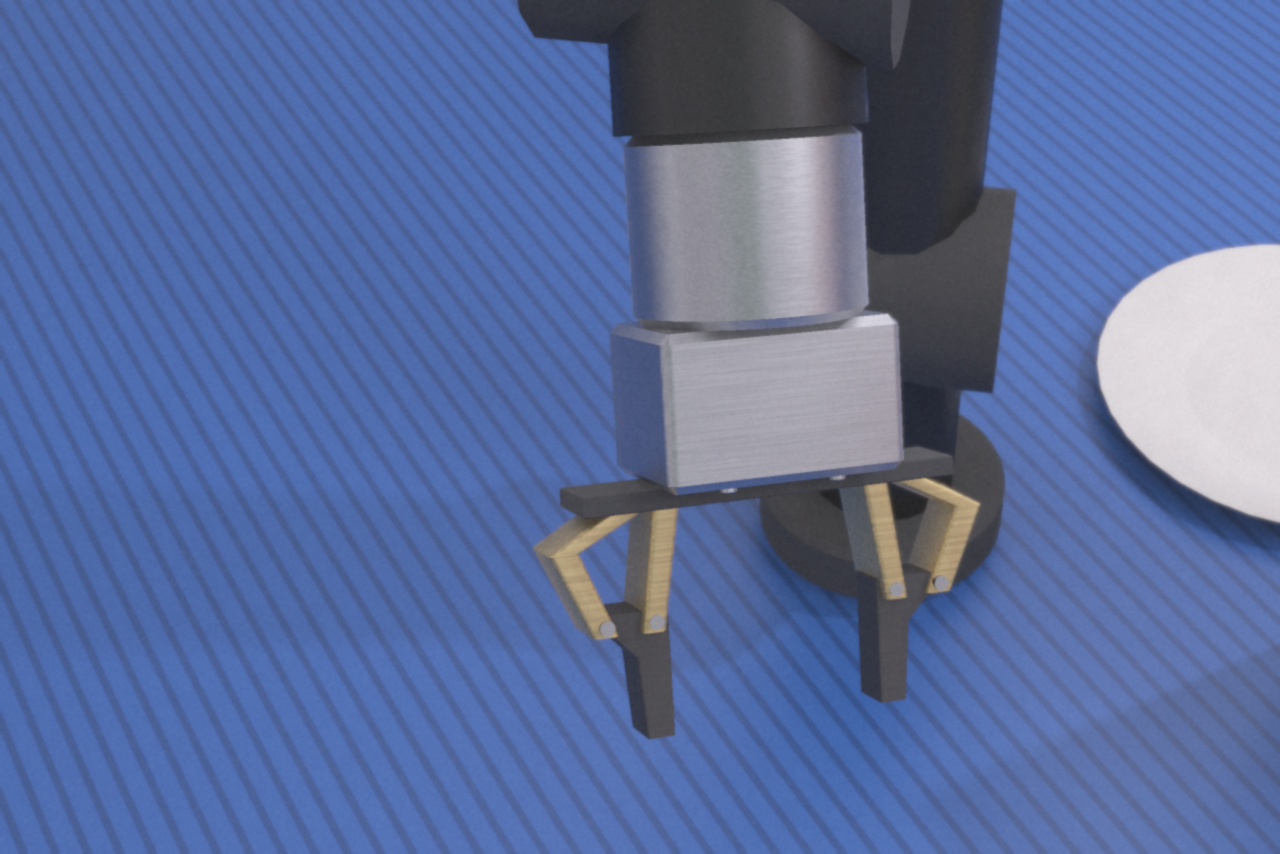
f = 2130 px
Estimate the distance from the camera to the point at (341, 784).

Approx. 1.015 m

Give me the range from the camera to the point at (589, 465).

Approx. 1.164 m

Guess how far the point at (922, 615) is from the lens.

Approx. 1.078 m

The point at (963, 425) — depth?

Approx. 1.126 m

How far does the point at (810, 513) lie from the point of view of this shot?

Approx. 1.084 m

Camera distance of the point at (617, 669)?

Approx. 1.060 m

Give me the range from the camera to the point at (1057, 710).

Approx. 1.032 m

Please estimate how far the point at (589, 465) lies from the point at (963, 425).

Approx. 0.203 m

